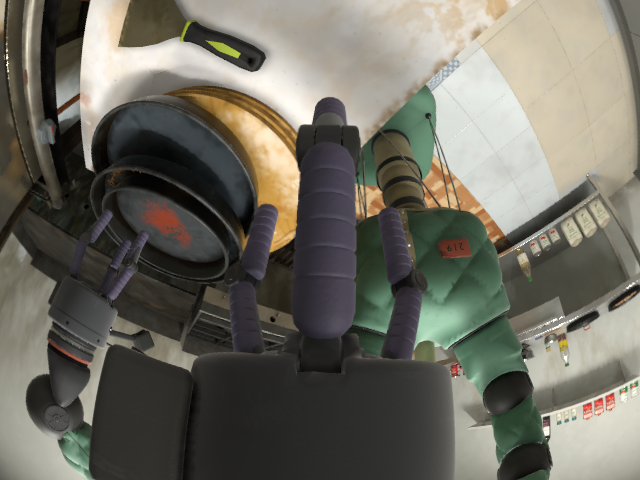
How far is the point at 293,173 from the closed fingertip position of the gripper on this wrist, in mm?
230

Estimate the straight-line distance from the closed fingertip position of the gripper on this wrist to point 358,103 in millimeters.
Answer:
232

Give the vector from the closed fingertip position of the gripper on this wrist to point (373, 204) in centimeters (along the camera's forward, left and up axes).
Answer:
(143.2, -34.4, 20.6)

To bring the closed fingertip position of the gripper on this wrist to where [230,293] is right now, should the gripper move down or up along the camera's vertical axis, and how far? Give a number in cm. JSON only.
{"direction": "down", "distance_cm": 5.2}

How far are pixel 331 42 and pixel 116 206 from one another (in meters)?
0.446

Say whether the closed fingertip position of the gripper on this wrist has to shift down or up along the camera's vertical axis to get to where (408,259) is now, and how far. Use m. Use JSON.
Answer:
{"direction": "down", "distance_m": 0.036}

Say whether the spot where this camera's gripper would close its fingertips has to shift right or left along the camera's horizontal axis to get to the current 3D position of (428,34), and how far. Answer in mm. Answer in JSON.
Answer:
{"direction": "right", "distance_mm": 126}

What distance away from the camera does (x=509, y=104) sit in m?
0.865

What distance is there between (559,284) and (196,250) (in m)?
2.573

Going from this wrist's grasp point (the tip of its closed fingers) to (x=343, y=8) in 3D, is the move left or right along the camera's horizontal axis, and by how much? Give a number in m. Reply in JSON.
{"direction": "right", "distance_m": 0.022}

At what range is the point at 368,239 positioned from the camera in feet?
1.664

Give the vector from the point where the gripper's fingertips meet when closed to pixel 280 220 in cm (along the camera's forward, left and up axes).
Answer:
(29.9, 7.5, 0.9)

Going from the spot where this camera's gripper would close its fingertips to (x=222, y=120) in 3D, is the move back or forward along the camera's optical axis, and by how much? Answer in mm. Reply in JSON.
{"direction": "forward", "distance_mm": 147}

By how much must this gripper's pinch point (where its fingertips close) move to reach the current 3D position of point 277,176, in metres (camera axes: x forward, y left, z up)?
(0.221, 0.067, 0.068)

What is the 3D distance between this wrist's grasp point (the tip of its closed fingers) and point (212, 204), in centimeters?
23.0

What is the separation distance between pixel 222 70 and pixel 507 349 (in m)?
0.678

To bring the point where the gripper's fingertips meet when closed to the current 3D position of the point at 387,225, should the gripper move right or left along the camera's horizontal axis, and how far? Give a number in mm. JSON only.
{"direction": "right", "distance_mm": 34}

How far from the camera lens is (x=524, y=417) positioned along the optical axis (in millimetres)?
246

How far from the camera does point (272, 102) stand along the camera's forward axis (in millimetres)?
299

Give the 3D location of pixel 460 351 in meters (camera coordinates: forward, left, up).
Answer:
(0.423, -0.297, -0.236)
